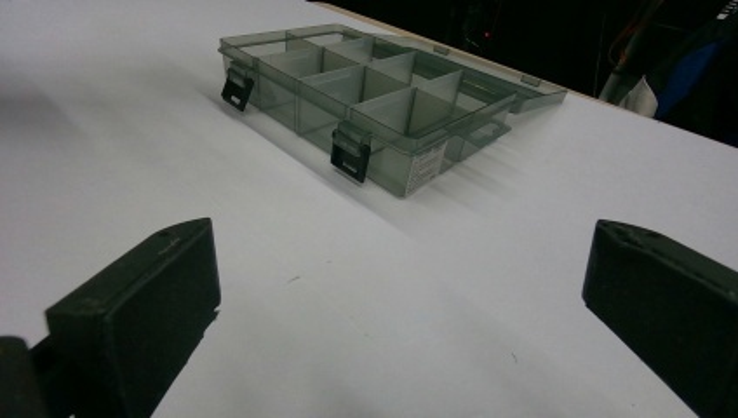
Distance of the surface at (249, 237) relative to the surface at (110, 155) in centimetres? 11.4 cm
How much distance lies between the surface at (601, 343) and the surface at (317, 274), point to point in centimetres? 12.8 cm
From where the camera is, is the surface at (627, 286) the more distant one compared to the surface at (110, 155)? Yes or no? No
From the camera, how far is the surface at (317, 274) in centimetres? 17.5 cm
